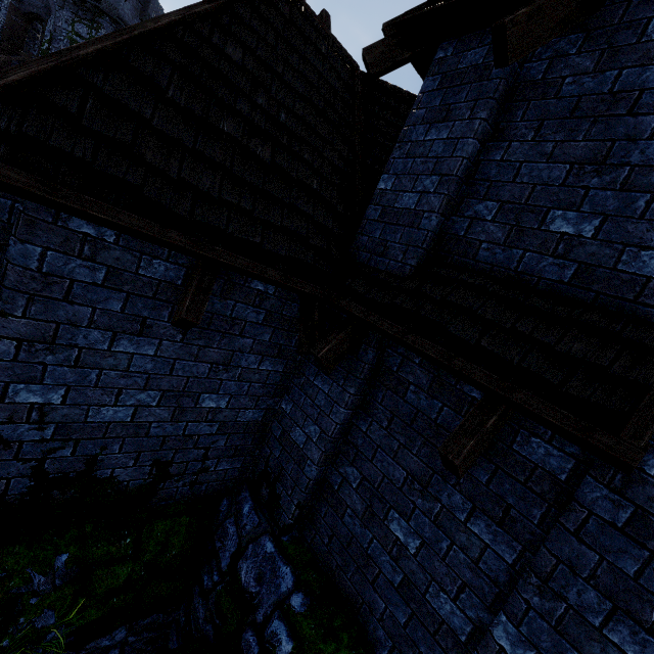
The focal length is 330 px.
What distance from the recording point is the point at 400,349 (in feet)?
11.2

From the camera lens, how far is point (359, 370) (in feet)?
11.4

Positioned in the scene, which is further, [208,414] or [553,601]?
[208,414]

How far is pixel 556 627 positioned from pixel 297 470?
2.52 meters

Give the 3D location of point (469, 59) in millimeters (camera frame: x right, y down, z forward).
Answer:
(1422, -2665, 3262)

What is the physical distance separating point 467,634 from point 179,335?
350 centimetres

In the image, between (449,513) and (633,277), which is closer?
(633,277)

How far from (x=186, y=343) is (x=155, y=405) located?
0.73 metres

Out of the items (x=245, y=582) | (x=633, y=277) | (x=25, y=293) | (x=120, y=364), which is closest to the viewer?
(x=633, y=277)

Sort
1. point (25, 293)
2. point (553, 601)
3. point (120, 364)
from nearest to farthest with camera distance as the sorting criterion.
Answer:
point (553, 601) → point (25, 293) → point (120, 364)

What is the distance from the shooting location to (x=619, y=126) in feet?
8.08

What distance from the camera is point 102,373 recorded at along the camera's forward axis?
2.97 m

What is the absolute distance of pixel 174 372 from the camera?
3.38 m

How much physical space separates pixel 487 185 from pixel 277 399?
3458 millimetres

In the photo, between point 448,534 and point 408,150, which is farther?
point 408,150

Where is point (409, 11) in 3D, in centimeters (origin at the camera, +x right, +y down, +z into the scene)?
(90, -346, 359)

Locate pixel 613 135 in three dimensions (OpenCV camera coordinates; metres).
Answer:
(2.17, -1.45, 2.48)

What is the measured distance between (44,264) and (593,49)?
467cm

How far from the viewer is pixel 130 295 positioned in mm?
2859

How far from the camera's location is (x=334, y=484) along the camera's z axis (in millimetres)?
3662

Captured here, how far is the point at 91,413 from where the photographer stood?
3049 millimetres

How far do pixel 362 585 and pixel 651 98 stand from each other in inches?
185

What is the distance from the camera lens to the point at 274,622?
314cm
